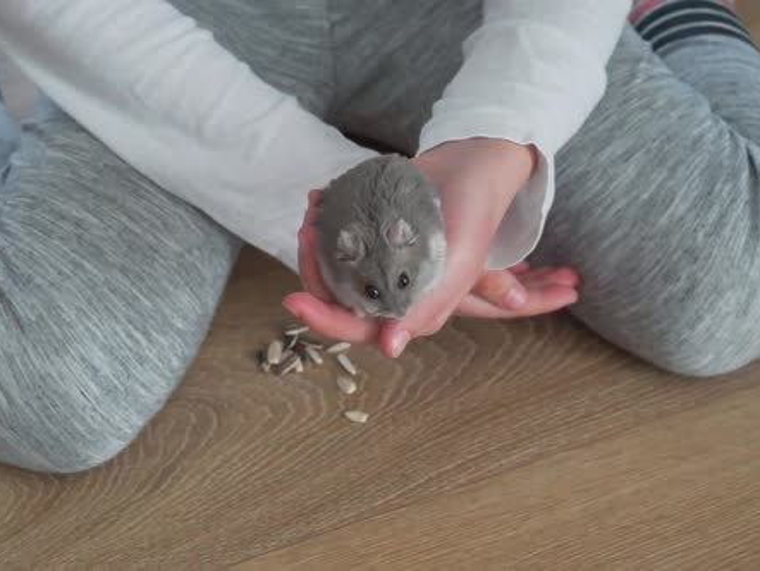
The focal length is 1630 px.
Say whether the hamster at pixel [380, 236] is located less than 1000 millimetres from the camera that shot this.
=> yes
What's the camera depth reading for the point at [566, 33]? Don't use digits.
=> eight hundred fifty-six millimetres
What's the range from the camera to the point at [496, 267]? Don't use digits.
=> eight hundred sixty-seven millimetres
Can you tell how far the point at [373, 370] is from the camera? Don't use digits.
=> nine hundred thirty-nine millimetres
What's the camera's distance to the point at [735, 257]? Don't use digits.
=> eight hundred eighty-four millimetres
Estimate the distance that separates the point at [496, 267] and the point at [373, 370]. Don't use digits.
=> one hundred twelve millimetres
